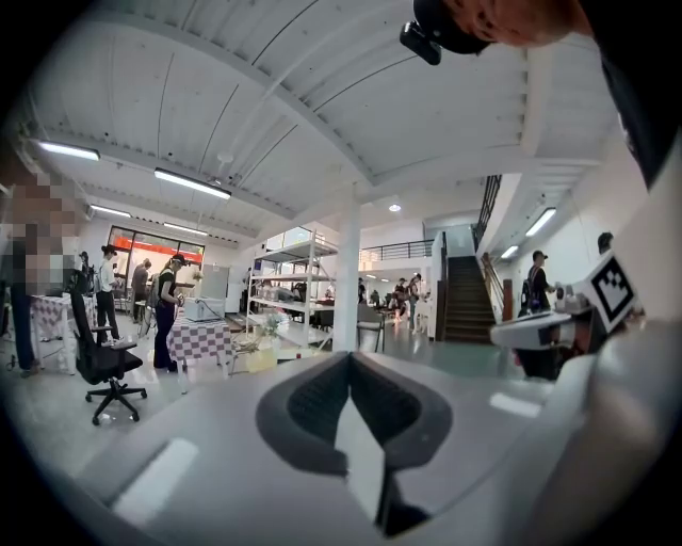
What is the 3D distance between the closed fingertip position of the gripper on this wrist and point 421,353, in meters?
2.964

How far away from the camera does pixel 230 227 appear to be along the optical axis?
375.4 cm

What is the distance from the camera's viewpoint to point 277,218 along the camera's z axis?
355.2 centimetres

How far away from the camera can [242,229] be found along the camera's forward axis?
4015 mm

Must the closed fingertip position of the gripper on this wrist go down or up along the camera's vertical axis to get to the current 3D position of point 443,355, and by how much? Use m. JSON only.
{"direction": "down", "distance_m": 1.322}

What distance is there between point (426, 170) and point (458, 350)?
116.18 inches

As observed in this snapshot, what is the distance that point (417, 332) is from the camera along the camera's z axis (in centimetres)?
373.6

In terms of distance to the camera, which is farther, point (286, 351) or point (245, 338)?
point (245, 338)

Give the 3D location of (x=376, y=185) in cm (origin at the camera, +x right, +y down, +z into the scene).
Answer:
(43.8, -120.3, 203.8)

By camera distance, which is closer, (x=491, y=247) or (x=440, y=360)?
(x=440, y=360)

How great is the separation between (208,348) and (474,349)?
399.7 cm

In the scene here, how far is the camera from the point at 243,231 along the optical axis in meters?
4.043

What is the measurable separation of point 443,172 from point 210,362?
13.571 feet

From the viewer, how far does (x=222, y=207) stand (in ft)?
9.560

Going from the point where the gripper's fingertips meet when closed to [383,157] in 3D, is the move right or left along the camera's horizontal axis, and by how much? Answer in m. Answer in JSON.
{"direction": "right", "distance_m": 0.469}

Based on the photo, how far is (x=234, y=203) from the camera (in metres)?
2.812

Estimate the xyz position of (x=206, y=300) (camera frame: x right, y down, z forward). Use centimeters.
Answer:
(-163.8, 33.3, 154.0)

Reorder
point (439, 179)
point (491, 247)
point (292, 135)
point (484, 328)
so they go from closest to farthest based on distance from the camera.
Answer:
point (292, 135)
point (439, 179)
point (484, 328)
point (491, 247)

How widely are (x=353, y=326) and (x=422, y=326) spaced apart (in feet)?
8.477

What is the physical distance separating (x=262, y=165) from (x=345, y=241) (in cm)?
161.9

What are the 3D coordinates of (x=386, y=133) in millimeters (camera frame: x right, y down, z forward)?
(443, -1485, 1382)

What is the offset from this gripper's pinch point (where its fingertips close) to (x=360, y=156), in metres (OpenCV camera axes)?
(0.188, -1.498, 1.634)

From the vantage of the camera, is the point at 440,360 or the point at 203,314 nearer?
the point at 203,314

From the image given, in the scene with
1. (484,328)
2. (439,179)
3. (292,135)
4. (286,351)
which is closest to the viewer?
(286,351)

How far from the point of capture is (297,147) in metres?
1.617

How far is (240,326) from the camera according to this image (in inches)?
150.59

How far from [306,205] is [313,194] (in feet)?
1.402
